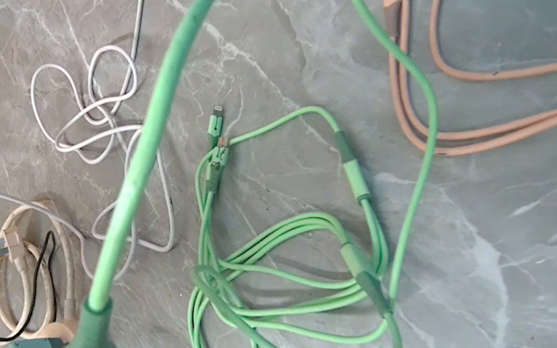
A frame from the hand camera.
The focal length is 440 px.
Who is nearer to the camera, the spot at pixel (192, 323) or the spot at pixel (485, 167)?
The spot at pixel (485, 167)

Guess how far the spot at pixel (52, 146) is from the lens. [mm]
Around 468 mm

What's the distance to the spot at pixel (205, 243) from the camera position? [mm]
Around 299 mm

